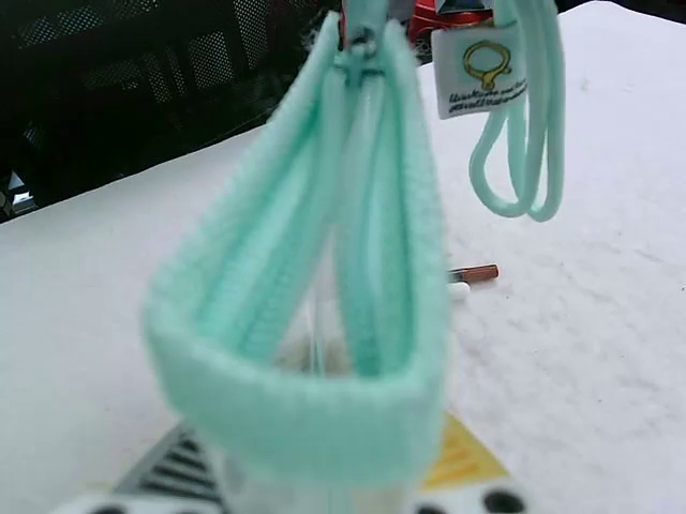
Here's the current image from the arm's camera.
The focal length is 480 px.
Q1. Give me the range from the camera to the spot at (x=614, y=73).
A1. Around 19 in.

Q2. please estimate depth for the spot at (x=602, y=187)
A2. Depth: 15 in.

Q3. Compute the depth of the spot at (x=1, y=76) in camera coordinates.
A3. Roughly 18 in from the viewpoint.

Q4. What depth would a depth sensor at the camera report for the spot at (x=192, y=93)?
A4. About 23 in.

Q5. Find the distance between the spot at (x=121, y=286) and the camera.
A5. I'd say 14 in.

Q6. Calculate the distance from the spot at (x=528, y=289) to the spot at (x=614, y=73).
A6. Looks like 12 in.

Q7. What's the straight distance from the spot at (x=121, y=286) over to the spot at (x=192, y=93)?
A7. Best guess: 12 in.

